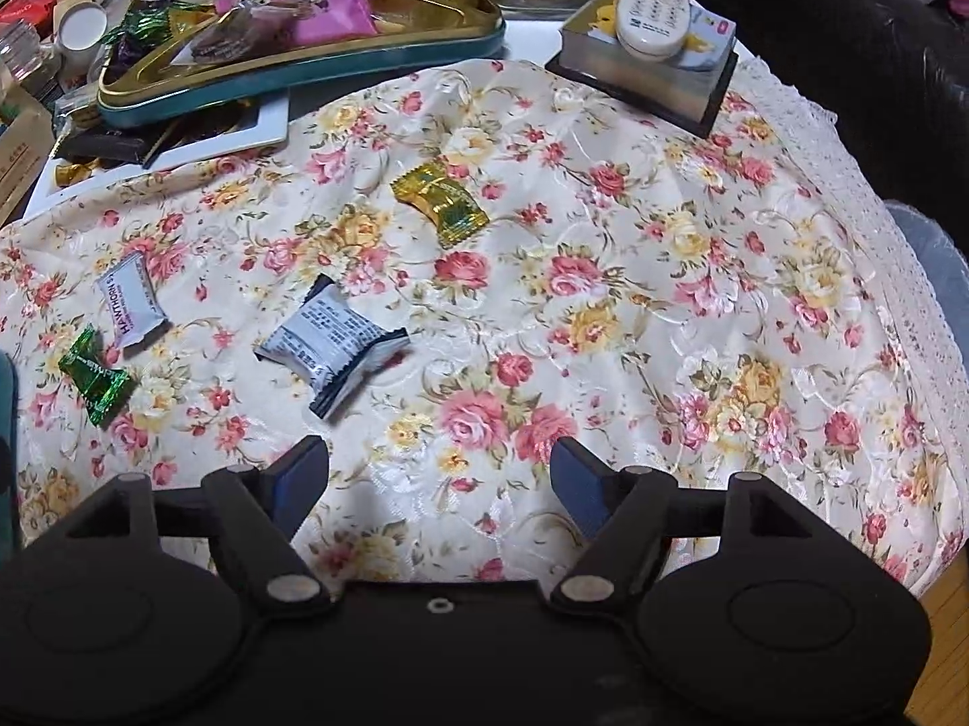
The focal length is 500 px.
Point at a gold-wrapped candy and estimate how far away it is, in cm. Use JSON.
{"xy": [425, 187], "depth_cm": 25.5}
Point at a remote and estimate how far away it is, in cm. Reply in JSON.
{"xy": [653, 8], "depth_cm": 25.9}
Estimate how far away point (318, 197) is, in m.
0.273
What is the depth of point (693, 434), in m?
0.199
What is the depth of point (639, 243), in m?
0.248
